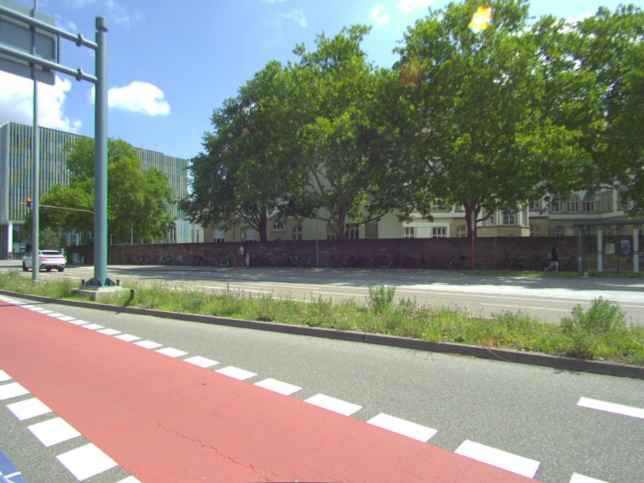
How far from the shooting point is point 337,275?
79.8 feet

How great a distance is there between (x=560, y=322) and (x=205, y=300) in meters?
7.51

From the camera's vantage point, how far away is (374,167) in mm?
25125

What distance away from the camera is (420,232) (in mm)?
57902

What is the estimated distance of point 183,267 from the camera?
38.7 m

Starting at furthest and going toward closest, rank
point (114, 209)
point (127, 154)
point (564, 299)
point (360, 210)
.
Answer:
1. point (127, 154)
2. point (114, 209)
3. point (360, 210)
4. point (564, 299)

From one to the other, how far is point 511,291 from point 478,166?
10225mm

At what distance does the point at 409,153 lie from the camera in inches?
920

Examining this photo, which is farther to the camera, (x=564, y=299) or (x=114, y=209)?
(x=114, y=209)

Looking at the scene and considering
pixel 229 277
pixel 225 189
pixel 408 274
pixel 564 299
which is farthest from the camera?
pixel 225 189

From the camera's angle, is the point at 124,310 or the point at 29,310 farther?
the point at 29,310

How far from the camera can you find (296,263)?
109 ft

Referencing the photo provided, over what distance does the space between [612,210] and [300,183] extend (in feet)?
167

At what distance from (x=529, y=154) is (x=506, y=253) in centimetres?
896

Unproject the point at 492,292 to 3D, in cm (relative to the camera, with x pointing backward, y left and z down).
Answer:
(-1605, -660, 194)

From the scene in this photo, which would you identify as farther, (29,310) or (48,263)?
(48,263)

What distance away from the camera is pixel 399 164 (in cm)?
2359

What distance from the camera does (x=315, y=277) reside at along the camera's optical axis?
82.6ft

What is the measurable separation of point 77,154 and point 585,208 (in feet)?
238

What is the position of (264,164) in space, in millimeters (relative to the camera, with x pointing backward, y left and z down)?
(-31953, 4645, -6038)

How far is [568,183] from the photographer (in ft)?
82.6

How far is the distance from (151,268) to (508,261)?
3100 cm

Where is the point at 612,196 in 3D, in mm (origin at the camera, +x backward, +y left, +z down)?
(-58518, -40414, -6137)
